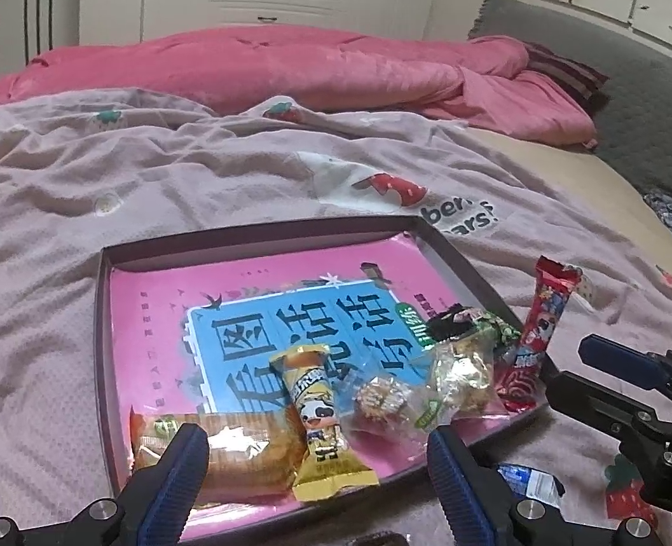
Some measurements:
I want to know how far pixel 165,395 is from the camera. approx. 21.4 cm
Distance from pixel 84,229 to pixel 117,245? approx. 8.3 cm
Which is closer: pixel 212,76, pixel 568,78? pixel 212,76
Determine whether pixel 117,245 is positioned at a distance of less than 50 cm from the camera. yes
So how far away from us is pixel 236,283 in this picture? approx. 30.3 cm
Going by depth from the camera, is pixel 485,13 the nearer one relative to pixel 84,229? no
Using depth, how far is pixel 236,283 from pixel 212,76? approx. 47.9 cm
